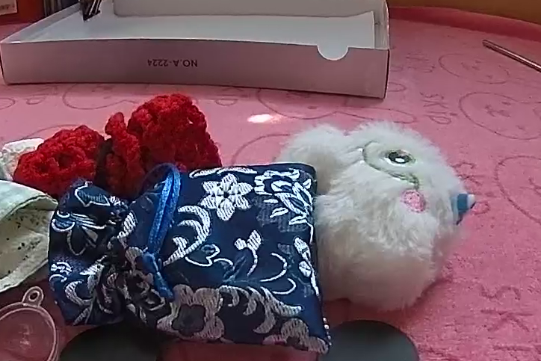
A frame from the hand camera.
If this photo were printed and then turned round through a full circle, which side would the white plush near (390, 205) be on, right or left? right
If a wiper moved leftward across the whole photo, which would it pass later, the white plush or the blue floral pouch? the blue floral pouch
